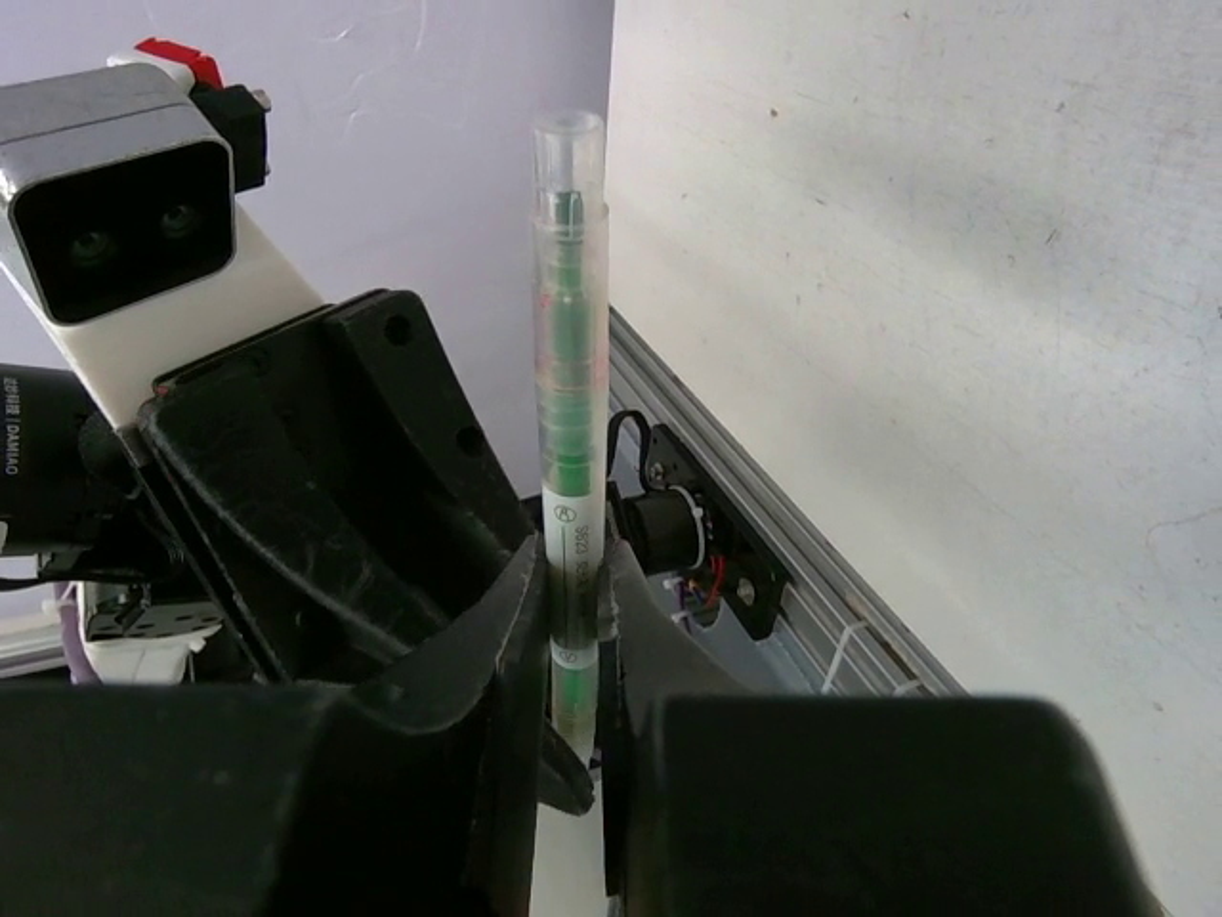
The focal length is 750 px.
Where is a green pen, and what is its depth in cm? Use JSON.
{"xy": [569, 383], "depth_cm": 12.1}
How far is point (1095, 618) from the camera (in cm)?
28.6
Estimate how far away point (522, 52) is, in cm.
63.6
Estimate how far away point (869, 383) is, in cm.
38.6
